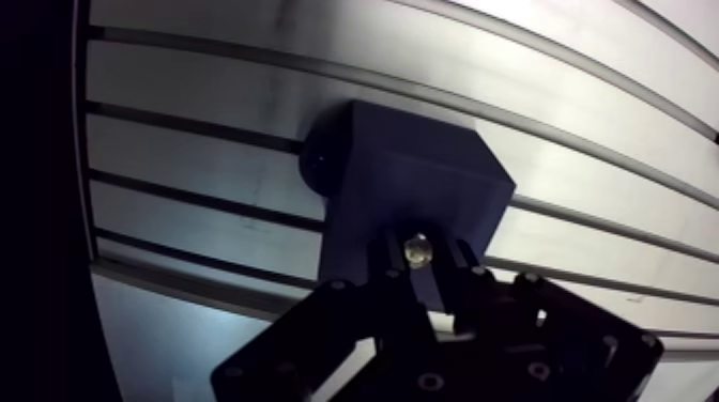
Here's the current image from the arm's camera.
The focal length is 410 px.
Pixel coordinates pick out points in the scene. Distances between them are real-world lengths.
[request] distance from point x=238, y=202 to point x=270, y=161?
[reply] Approx. 41 millimeters.
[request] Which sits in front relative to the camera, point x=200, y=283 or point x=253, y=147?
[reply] Point x=253, y=147.
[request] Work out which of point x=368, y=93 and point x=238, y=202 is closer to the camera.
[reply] Point x=368, y=93.
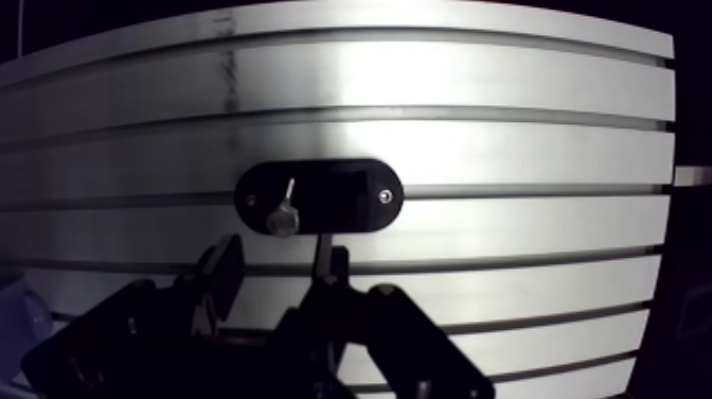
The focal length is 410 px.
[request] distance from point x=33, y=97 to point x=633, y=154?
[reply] Approx. 461 millimeters.
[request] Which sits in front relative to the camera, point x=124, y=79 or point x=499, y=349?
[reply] Point x=124, y=79.
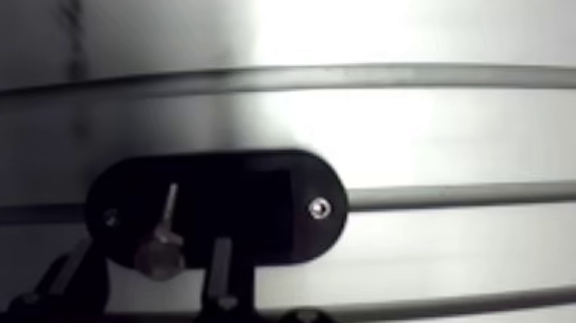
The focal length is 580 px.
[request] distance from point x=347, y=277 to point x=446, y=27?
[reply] Approx. 110 millimeters.
